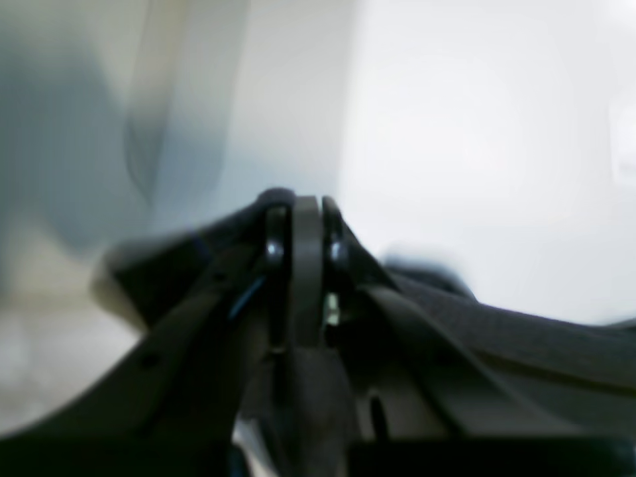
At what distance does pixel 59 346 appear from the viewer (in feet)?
1.024

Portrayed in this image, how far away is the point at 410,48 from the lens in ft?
1.318

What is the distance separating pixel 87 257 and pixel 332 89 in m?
0.298

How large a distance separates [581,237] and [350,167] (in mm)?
247

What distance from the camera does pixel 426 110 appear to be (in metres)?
0.389

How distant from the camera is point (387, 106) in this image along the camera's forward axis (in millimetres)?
387

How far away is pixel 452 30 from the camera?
16.16 inches

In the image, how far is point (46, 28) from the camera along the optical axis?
0.357 metres

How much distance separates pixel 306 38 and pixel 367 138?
130 mm

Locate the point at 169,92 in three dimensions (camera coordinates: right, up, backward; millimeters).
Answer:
(-153, 151, -366)

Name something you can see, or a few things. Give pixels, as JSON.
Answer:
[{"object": "shirt", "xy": [532, 357]}]

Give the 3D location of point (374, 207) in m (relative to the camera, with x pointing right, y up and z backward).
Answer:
(0.056, 0.031, -0.366)

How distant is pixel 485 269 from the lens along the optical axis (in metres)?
0.365

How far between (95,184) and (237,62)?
0.628 feet

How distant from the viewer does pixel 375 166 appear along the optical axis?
374 mm
